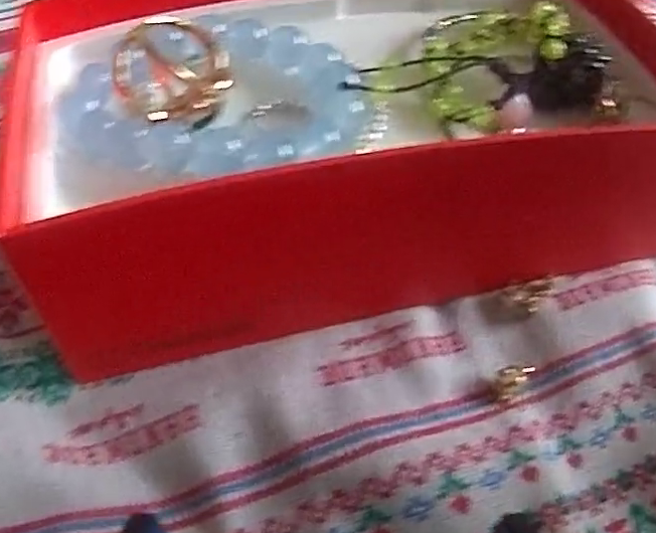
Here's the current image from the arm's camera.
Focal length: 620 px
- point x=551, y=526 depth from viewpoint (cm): 13
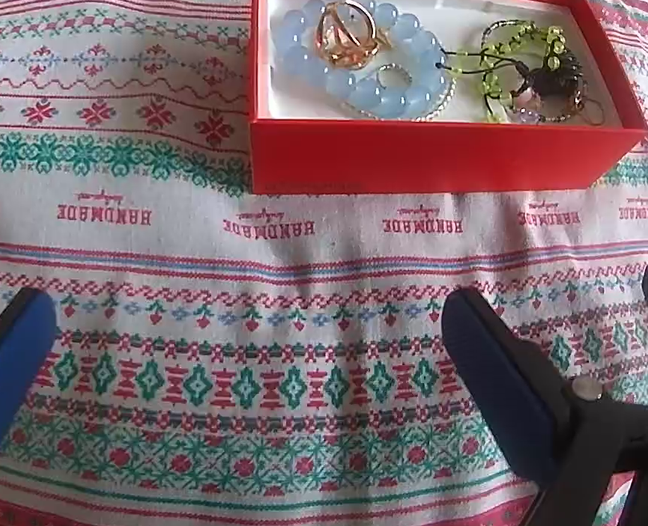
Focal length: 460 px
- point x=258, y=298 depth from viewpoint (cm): 18
